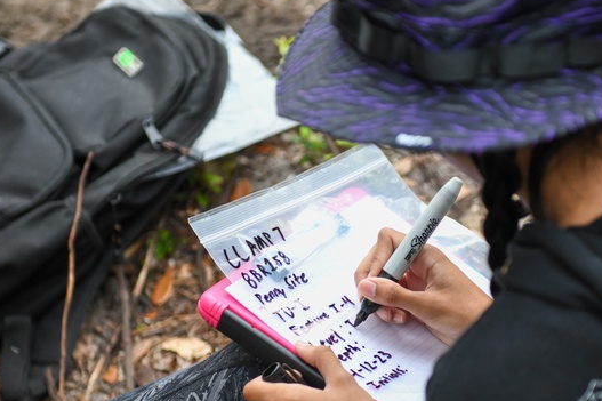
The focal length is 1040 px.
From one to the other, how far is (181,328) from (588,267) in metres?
1.90

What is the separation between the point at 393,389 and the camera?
1.66m

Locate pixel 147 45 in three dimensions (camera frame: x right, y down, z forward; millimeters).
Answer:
(-453, -460, 3121)

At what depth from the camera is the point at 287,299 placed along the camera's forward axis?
1.74 meters

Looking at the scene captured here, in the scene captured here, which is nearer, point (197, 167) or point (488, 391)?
point (488, 391)

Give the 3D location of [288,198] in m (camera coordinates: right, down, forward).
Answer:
(-0.02, 0.00, 1.88)

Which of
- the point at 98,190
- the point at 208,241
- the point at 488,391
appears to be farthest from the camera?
the point at 98,190

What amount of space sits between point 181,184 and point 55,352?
0.63m

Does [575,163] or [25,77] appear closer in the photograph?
[575,163]

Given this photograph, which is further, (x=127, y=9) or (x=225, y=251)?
(x=127, y=9)

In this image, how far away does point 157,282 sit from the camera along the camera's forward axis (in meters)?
2.96

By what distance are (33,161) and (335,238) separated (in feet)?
4.12

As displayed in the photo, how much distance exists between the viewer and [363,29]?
1.20 meters

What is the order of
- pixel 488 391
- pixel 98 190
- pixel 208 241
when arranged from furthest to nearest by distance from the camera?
pixel 98 190 → pixel 208 241 → pixel 488 391

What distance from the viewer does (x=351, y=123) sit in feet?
3.82

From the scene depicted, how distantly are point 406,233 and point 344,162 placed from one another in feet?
0.85

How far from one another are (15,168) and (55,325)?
0.43 meters

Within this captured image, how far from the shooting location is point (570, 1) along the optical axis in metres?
1.10

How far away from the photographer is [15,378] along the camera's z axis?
8.85 feet

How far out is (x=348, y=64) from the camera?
125 centimetres

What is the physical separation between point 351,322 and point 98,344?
129 centimetres

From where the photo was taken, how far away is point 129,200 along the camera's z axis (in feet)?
9.48

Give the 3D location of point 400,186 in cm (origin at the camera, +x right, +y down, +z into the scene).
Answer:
(19, -3, 198)
